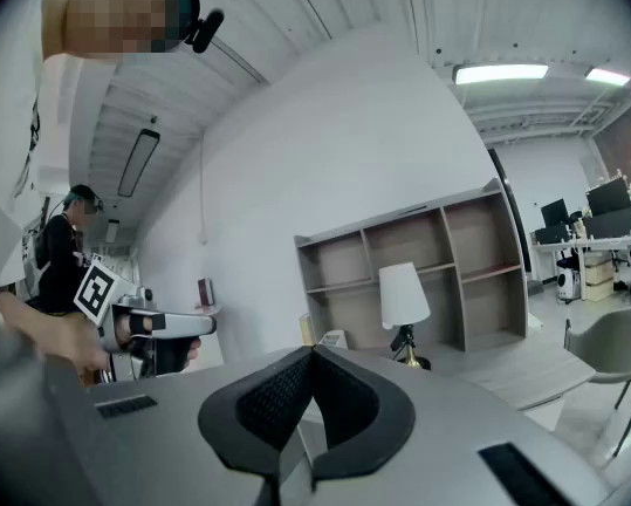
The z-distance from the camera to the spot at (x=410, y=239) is 71.3 cm.
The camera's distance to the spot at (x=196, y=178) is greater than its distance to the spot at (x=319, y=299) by 73.0 cm.
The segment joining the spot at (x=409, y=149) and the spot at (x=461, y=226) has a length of 43.3 cm.
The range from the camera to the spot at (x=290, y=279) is 98.2 cm.
